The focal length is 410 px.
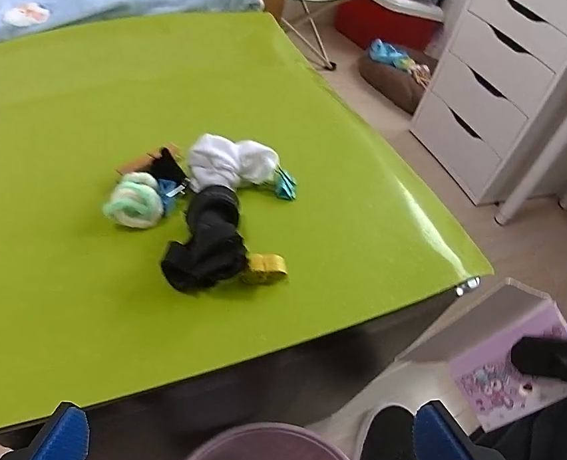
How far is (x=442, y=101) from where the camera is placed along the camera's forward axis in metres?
1.137

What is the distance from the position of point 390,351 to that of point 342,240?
153mm

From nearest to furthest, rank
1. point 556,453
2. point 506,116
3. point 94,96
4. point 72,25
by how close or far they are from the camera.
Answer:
1. point 556,453
2. point 94,96
3. point 72,25
4. point 506,116

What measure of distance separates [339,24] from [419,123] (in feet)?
2.832

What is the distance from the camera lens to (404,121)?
4.363ft

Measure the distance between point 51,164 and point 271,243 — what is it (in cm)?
20.8

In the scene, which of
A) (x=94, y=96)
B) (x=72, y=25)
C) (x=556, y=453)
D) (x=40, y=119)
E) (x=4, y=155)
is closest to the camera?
(x=556, y=453)

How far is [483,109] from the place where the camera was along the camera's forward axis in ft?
3.332

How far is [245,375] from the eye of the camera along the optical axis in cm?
26.4

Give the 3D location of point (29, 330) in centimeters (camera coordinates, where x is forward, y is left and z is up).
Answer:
(21.8, 16.1, -5.9)

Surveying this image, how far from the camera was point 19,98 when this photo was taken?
384mm

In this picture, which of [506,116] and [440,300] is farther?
[506,116]

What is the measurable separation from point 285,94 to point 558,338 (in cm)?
41.3

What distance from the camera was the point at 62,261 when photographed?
258 millimetres

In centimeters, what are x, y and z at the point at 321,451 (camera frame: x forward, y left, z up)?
(38.4, -4.3, -23.0)

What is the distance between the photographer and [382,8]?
1534 millimetres

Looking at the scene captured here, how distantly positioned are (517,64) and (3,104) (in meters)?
1.080

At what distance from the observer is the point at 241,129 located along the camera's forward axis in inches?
15.98

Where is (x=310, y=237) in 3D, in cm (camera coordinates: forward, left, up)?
(32.4, -2.1, -0.6)

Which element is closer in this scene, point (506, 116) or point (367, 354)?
point (367, 354)

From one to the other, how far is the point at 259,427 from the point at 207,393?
0.483 feet

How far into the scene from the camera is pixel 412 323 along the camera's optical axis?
35.1 cm

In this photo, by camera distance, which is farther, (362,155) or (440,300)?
(362,155)
